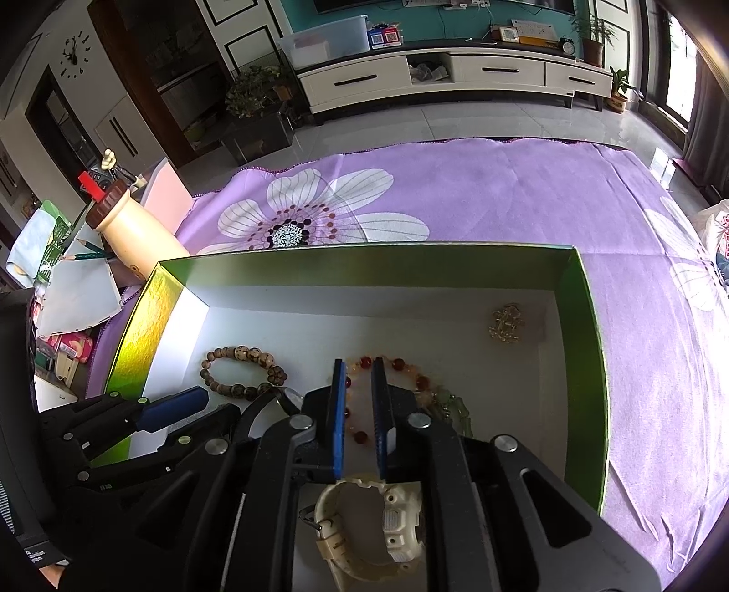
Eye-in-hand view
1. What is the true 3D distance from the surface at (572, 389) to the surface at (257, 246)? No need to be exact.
~11 inches
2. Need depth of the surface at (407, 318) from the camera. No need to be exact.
~7 inches
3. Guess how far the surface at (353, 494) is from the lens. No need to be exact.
~5 inches
